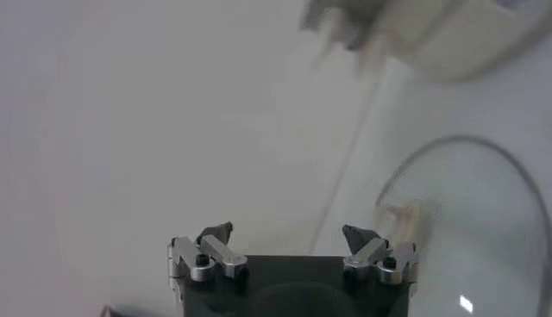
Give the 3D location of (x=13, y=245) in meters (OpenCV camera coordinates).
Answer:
(-0.677, 0.221, 0.721)

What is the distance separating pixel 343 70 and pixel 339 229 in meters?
0.374

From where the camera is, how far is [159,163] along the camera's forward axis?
70.4 cm

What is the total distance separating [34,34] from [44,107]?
16.7cm

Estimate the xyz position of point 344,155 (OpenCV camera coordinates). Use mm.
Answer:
(166, -11, 702)

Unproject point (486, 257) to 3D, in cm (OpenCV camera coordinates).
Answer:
(18.8, 8.9, 25.3)

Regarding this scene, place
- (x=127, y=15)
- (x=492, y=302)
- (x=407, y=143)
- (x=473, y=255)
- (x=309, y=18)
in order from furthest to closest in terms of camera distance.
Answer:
(x=127, y=15)
(x=407, y=143)
(x=309, y=18)
(x=473, y=255)
(x=492, y=302)

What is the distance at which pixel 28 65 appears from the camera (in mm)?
669

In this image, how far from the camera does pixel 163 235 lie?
721mm

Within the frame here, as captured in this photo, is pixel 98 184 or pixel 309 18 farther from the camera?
pixel 98 184

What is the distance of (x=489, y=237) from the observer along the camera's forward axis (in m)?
0.256

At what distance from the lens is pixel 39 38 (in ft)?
2.174

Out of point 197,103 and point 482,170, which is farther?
point 197,103

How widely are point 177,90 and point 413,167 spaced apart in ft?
1.817

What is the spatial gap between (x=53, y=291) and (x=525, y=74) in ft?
3.405

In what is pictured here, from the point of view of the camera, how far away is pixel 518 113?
0.264 metres

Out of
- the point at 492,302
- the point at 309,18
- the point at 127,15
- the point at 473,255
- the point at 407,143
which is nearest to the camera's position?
the point at 492,302

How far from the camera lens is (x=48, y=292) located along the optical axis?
2.410ft

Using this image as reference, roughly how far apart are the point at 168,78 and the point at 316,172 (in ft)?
1.402

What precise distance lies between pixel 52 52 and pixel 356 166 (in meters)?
0.759

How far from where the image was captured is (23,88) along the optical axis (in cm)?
67.5

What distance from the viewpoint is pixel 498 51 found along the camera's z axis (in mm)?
295
